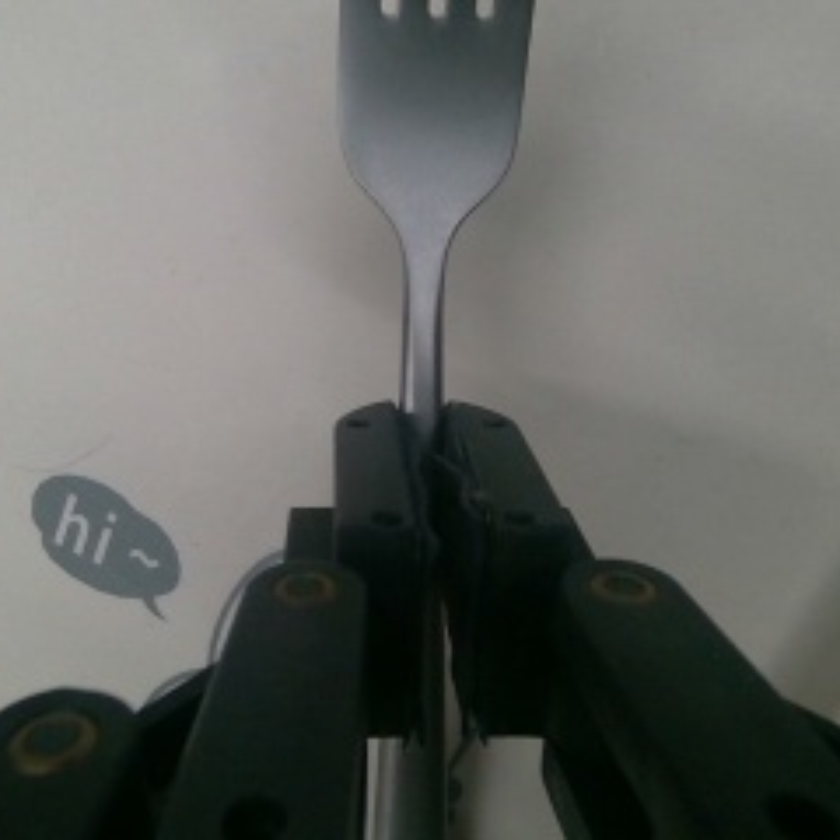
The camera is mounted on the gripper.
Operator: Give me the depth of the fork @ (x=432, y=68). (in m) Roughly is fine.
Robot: 0.09m.
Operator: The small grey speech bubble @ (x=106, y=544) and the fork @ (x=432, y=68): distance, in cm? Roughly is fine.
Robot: My estimate is 10cm.
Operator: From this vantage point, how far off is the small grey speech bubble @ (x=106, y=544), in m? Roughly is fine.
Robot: About 0.14m from the camera.
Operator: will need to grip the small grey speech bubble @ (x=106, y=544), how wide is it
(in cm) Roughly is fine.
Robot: 2cm or so.
